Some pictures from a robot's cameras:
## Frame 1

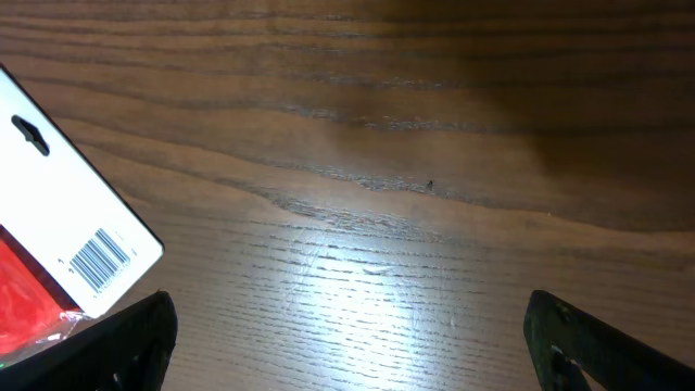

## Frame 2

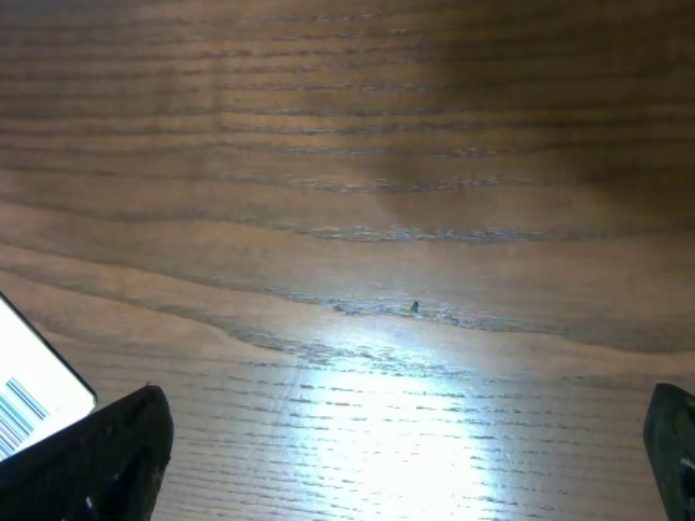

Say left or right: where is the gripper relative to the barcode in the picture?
right
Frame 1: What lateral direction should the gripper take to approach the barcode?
left
